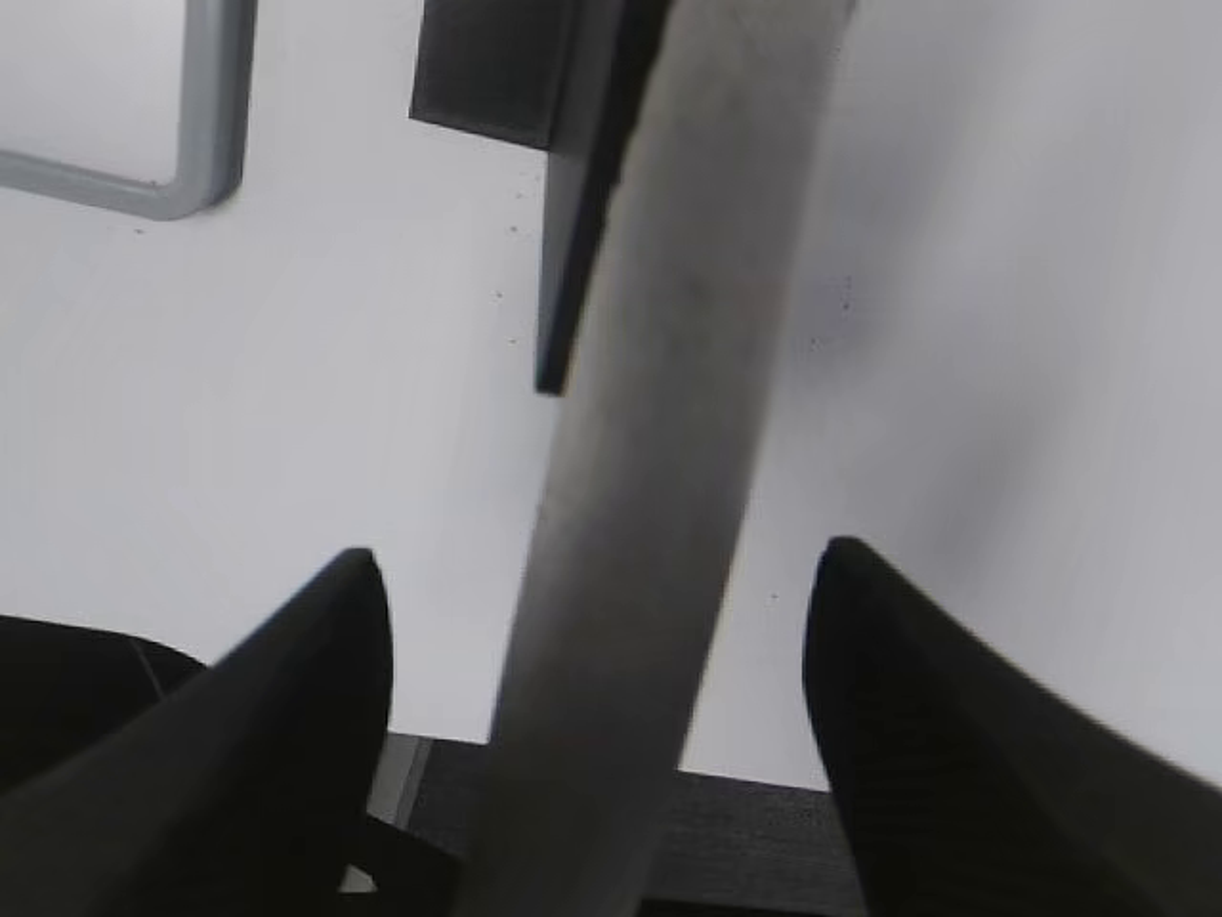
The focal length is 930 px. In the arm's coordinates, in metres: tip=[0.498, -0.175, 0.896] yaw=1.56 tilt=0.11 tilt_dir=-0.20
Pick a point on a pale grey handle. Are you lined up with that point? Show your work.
Pale grey handle: at (218, 37)
Going straight down, the gripper lands at: (605, 619)
Error right in the picture ≈ -0.078 m
Error up in the picture ≈ 0.053 m
Picture right, in the arm's axes = (cos(yaw), sin(yaw)) = (cos(1.56), sin(1.56)) = (0.011, 1.000)
Picture up, in the arm's axes = (-sin(yaw), cos(yaw)) = (-1.000, 0.011)
Move = error right × picture right + error up × picture up = -0.078 × (0.011, 1.000) + 0.053 × (-1.000, 0.011) = (-0.054, -0.077) m
Target = tip + move = (0.498, -0.175) + (-0.054, -0.077) = (0.444, -0.252) m
Length of the move = √((-0.054)² + (-0.077)²) = 0.094 m
Lined up (within 0.02 m)? 0.094 ≥ 0.02, so no
